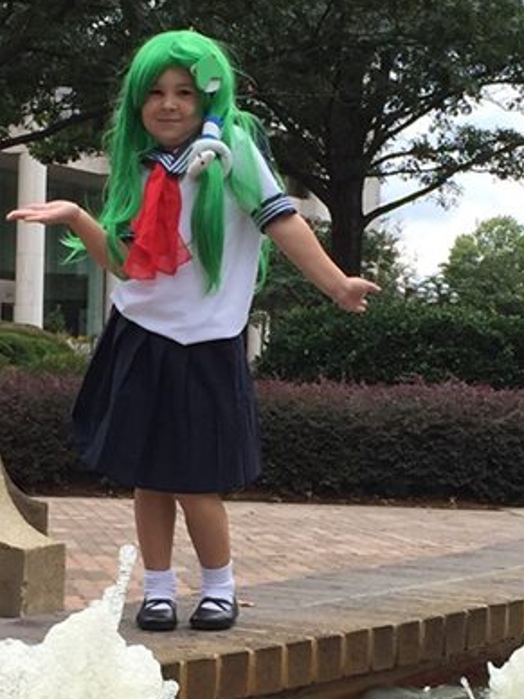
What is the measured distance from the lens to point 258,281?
13.2 ft

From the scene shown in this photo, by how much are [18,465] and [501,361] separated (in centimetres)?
544

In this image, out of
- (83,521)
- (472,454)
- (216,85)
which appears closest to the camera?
(216,85)

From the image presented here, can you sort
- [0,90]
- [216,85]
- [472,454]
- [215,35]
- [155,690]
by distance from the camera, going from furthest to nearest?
[0,90]
[215,35]
[472,454]
[216,85]
[155,690]

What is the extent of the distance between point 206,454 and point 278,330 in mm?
11639

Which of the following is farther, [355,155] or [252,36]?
[355,155]

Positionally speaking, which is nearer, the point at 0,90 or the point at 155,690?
the point at 155,690

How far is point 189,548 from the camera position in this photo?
6.58 meters

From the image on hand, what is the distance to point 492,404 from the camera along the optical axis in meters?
11.8

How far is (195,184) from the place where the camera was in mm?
3791

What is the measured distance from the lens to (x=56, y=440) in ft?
36.1

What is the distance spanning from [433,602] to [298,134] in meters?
17.0

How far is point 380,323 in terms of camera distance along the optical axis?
48.0 ft

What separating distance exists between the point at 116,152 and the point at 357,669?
4.86 ft

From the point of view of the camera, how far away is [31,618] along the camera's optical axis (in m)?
4.05

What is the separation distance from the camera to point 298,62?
16.1m

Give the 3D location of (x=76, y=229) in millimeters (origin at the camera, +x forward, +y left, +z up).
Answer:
(3988, 494, 318)

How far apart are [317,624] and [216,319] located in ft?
2.63

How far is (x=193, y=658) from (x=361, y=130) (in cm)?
1717

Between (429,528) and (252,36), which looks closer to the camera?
(429,528)

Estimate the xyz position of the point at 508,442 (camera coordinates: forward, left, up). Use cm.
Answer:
(1157, -190, -72)

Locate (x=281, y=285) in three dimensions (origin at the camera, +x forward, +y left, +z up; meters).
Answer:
(38.17, -0.50, 1.61)

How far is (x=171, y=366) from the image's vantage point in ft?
12.3
